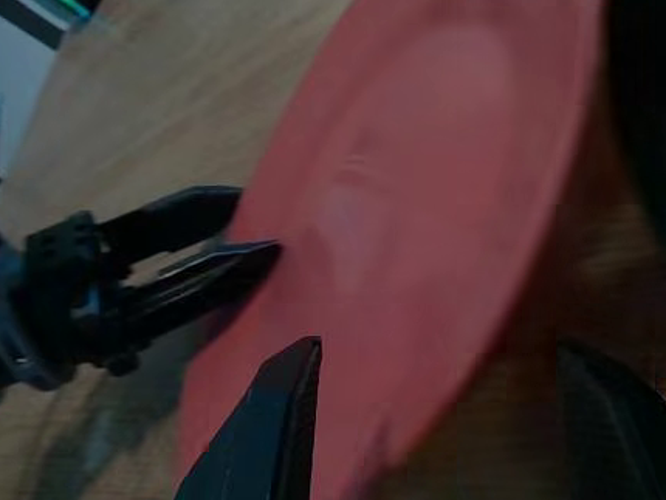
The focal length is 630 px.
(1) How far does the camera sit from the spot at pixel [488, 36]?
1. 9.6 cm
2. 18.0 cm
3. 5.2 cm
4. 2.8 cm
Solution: 2
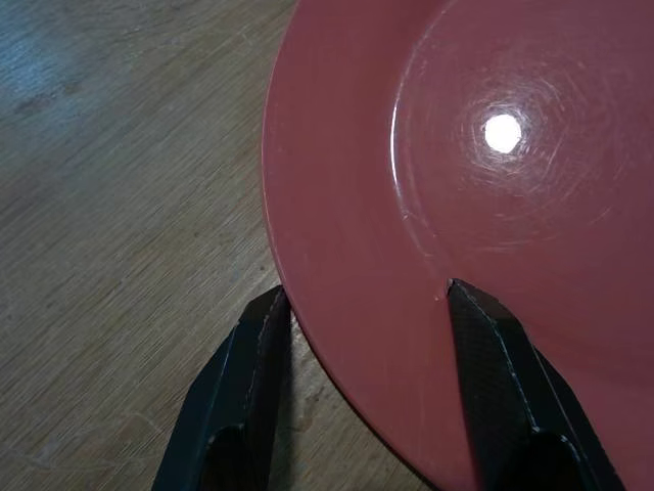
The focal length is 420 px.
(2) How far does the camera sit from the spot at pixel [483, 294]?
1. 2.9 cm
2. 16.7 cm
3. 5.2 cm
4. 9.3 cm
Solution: 4
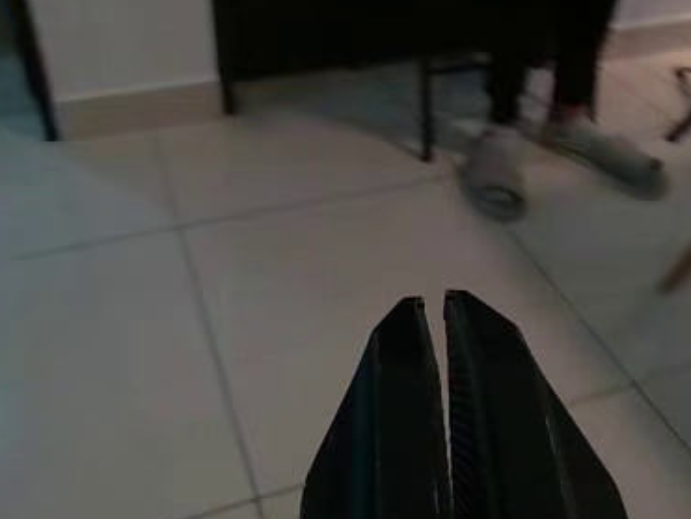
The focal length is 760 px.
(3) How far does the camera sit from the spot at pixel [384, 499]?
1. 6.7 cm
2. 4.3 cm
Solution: 1
